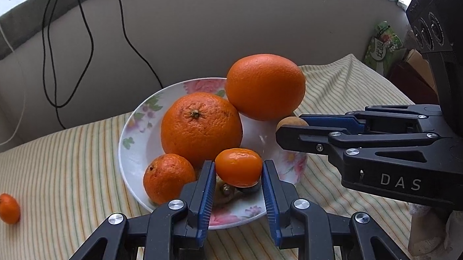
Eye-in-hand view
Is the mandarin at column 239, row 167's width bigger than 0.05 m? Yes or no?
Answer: no
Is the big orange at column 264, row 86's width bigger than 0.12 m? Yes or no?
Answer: no
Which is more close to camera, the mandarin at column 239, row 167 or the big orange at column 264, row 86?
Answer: the mandarin
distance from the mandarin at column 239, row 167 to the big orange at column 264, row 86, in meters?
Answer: 0.08 m
